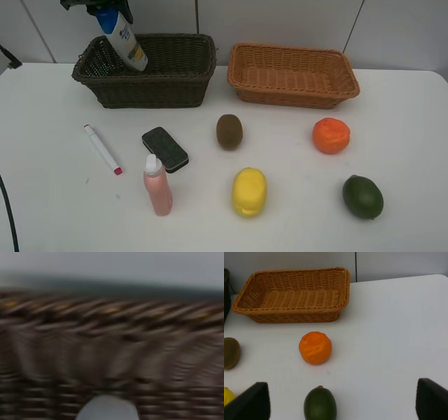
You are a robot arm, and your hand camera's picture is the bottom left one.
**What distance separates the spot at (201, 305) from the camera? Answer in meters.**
0.221 m

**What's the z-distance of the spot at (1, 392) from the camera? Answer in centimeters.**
25.1 cm

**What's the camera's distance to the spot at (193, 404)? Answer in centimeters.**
27.1 cm

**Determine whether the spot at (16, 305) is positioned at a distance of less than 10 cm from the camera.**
Nope

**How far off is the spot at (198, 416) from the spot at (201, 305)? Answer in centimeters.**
8.5 cm

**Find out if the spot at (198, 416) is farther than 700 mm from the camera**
Nope

